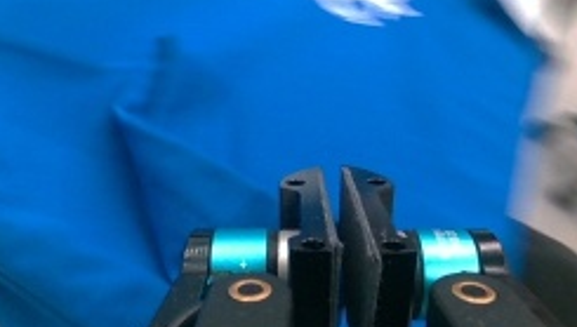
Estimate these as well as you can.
Prompt: Of the blue shirt at [81, 78] and the spot at pixel [380, 121], which has the smaller depth?
Response: The blue shirt at [81, 78].

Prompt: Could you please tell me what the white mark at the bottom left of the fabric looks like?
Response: The white mark is actually at the top of the view, right of the centre, and it looks like an irregular, blurry patch.

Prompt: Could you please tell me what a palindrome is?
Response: A palindrome is a word or phrase that reads the same forwards and backwards, such as "level".

Prompt: does the spot at pixel [109, 194] sit closer to the lens than the spot at pixel [462, 8] does
Reply YES or NO.
Response: YES.

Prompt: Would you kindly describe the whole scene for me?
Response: A dark gripper with two jaws and bright turquoise parts is seen at the bottom of the view, in front of a large expanse of blue fabric with some folds. There is a white mark at the top of the fabric, and a blurry greyish area lies along the right side.

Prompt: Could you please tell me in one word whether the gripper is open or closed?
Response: Closed

